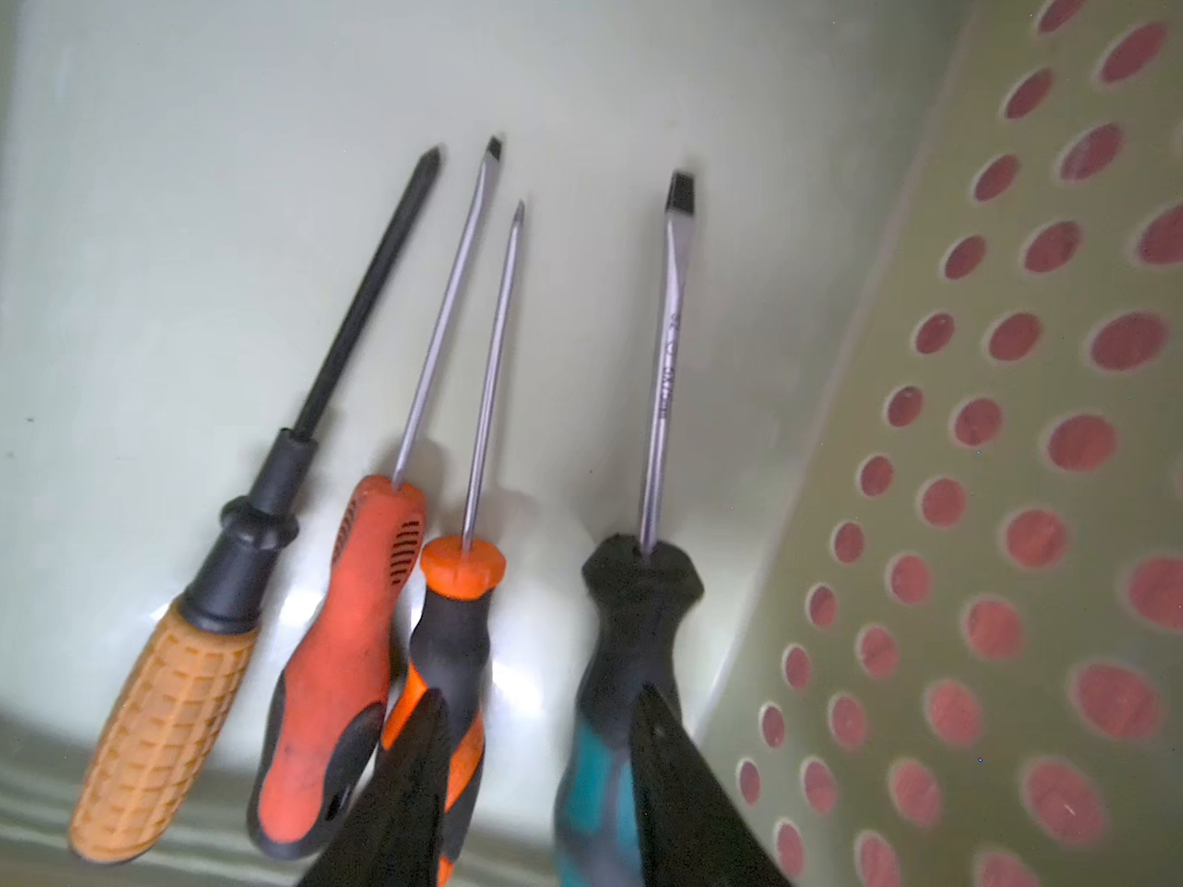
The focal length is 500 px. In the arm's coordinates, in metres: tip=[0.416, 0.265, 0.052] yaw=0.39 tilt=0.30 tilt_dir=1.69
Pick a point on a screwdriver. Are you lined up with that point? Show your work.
Screwdriver: at (181, 685)
Where the gripper would land: (524, 611)
Gap right in the picture: about -0.075 m
Gap up in the picture: about -0.003 m
Picture right, in the arm's axes = (cos(yaw), sin(yaw)) = (cos(0.39), sin(0.39)) = (0.925, 0.380)
Picture up, in the arm's axes = (-sin(yaw), cos(yaw)) = (-0.380, 0.925)
Move = gap right * picture right + gap up * picture up = -0.075 * (0.925, 0.380) + (-0.003) * (-0.380, 0.925) = (-0.068, -0.031) m
Goal = tip + move = (0.416, 0.265) + (-0.068, -0.031) = (0.348, 0.234) m
Length of the move = sqrt((-0.068)^2 + (-0.031)^2) = 0.075 m
Lined up (within 0.02 m)? 0.075 >= 0.02, so no
